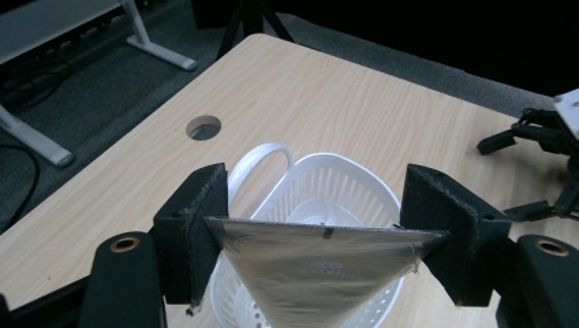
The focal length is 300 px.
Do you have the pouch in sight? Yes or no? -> Yes
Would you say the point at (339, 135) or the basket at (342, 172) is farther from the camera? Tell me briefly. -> the point at (339, 135)
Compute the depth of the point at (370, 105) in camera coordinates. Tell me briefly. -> Depth: 0.448 m.
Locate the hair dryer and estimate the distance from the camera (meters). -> No hair dryer in view, so I can't say.
